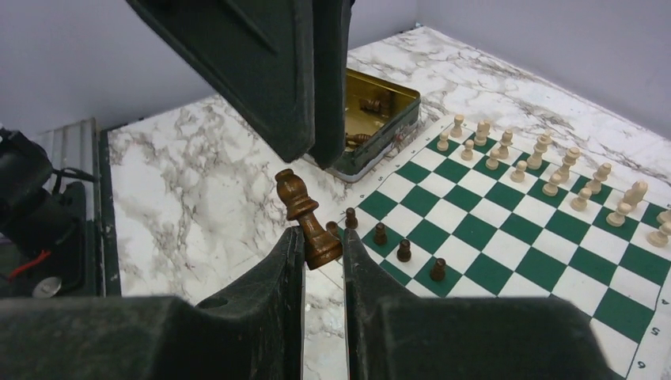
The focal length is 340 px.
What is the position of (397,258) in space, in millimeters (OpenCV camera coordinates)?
(66, 73, 378)

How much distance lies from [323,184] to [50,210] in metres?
0.331

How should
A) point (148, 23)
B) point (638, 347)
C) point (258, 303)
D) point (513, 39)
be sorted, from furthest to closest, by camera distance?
1. point (513, 39)
2. point (638, 347)
3. point (148, 23)
4. point (258, 303)

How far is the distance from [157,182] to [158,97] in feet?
0.832

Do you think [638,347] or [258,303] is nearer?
[258,303]

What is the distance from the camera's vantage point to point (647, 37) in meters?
0.454

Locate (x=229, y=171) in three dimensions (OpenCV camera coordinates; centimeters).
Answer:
(-15.9, -3.0, 50.5)

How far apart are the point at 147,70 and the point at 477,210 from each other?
61.7 cm

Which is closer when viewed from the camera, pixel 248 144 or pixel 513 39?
pixel 248 144

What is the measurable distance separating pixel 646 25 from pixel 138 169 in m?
0.746

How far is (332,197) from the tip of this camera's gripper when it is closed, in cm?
30.1

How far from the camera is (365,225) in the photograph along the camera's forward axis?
1.354 ft

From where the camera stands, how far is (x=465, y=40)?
2.399 feet

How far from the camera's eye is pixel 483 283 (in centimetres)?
34.8

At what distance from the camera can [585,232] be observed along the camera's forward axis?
1.238ft

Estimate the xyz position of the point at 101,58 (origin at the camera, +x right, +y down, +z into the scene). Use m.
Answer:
(-0.408, -0.232, 0.587)

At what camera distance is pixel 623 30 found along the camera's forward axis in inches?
18.65

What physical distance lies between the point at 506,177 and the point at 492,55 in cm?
36.1

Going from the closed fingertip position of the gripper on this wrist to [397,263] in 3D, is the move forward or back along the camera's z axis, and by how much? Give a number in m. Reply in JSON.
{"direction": "forward", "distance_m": 0.225}

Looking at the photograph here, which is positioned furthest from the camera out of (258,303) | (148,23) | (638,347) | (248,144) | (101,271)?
(248,144)

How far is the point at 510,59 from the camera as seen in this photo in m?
0.652

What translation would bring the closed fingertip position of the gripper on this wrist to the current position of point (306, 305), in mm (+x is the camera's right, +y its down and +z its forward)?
(-26, 98, 202)

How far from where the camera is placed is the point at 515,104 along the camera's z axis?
0.556 meters

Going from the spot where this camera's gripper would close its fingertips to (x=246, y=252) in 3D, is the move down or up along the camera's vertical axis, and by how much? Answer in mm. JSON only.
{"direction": "down", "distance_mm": 53}

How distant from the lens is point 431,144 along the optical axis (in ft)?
1.651

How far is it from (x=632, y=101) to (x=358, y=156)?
0.423 m

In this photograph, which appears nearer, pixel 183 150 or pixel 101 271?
pixel 101 271
